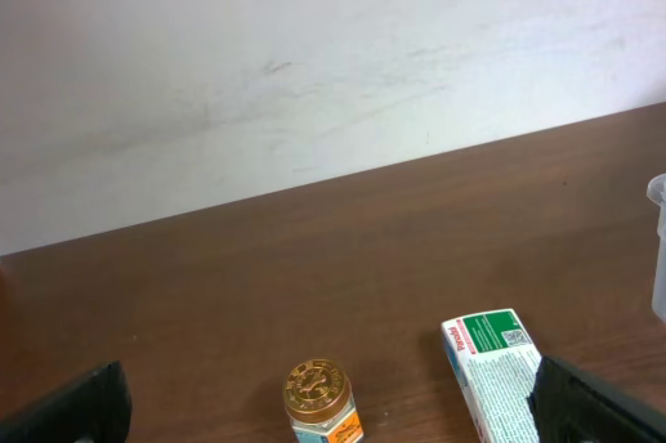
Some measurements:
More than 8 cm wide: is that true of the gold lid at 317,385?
No.

